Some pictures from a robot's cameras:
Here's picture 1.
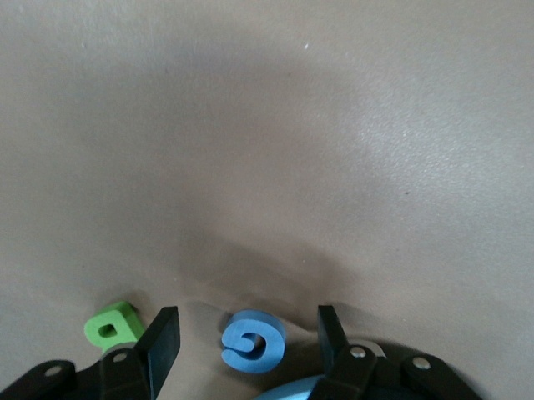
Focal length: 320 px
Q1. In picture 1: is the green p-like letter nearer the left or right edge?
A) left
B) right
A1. A

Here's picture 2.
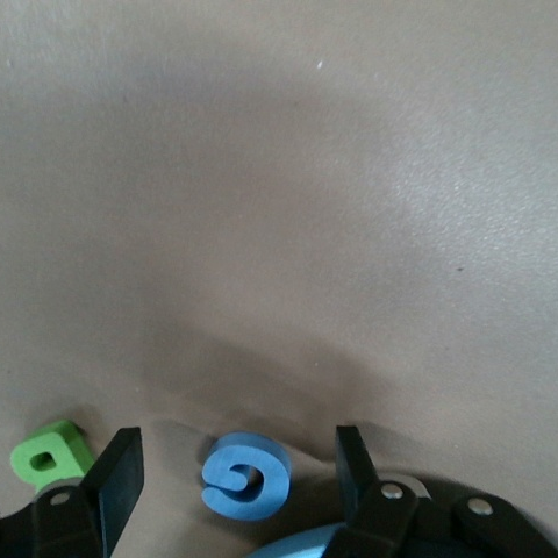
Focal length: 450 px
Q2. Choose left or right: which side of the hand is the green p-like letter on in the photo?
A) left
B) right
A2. A

